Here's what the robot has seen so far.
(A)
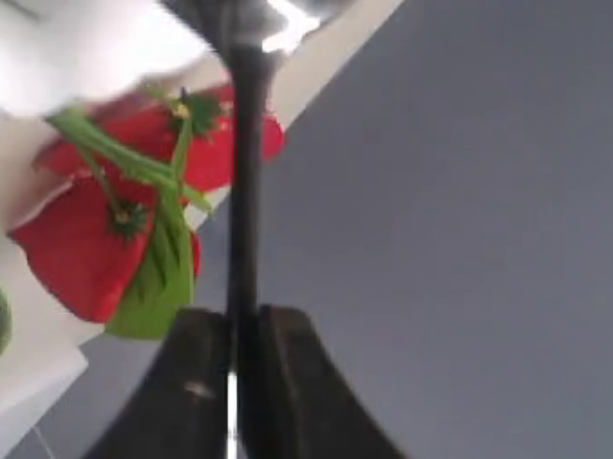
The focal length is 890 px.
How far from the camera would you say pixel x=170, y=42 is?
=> 13.5cm.
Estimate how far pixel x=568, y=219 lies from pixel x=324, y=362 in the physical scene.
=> 72.2cm.
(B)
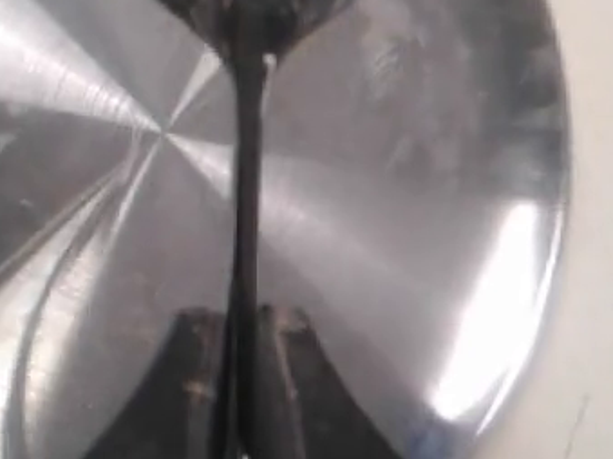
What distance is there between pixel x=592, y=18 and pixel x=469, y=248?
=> 9.5cm.
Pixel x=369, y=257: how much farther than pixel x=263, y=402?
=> 17.4cm.
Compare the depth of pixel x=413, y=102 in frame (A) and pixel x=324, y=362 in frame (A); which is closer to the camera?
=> Pixel x=324, y=362 in frame (A).
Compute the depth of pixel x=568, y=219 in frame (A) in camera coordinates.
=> 78.9cm.
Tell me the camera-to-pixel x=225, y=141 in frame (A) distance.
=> 34.2cm.
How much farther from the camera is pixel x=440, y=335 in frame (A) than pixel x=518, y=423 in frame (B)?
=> 58.4cm.
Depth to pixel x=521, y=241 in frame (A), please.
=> 81.5cm.
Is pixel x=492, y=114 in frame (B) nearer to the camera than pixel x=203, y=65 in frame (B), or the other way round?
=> Pixel x=203, y=65 in frame (B).
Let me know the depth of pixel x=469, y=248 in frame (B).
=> 28.1cm.
